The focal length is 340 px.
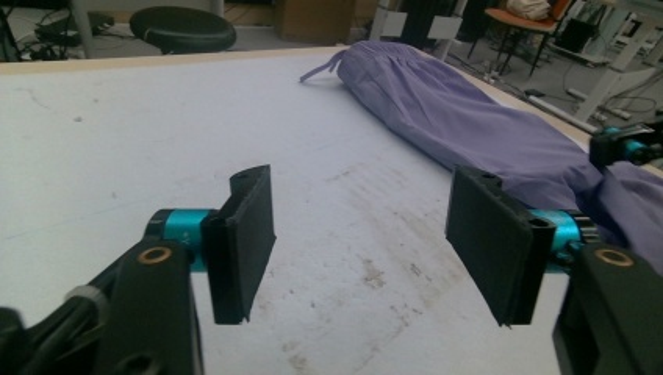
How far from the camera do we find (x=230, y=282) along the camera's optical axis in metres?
0.075

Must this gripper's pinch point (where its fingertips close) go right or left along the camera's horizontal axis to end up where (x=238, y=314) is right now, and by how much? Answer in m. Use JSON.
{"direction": "left", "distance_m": 0.031}

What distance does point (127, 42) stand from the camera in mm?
1898

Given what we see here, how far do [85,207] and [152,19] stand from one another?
42.13 inches

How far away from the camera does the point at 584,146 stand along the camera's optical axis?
449 millimetres

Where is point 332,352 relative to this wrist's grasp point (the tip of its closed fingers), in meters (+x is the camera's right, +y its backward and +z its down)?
(-0.009, -0.055, 0.075)

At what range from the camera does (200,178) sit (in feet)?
0.805

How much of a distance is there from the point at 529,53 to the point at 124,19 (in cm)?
354.8

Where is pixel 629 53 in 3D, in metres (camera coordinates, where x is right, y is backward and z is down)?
(1.861, -2.108, -0.834)

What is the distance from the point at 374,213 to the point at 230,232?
19.1 cm

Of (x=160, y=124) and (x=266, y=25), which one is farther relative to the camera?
(x=266, y=25)

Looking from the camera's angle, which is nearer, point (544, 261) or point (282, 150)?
point (544, 261)

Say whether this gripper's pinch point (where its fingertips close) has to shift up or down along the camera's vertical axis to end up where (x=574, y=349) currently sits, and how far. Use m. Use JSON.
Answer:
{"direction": "down", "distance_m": 0.025}

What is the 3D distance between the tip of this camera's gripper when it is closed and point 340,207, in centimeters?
13.9

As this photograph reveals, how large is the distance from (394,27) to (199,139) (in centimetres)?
221.7

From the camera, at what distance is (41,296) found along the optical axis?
0.161m

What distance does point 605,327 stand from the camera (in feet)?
0.178

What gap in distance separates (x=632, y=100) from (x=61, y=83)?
3627 millimetres

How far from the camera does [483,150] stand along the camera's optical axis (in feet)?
1.170

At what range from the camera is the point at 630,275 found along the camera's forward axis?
0.061 meters

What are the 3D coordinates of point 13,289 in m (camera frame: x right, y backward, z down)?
(-0.152, -0.161, 0.049)

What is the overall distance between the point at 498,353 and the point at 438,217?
106 millimetres

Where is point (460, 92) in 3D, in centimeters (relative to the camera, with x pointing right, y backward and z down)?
(16.9, -44.4, -12.4)

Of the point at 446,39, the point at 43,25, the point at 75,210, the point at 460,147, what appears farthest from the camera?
the point at 446,39

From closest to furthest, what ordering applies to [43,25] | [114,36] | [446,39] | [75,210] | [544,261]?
[544,261] < [75,210] < [43,25] < [114,36] < [446,39]

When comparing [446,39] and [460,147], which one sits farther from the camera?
[446,39]

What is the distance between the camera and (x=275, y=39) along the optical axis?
2.447 meters
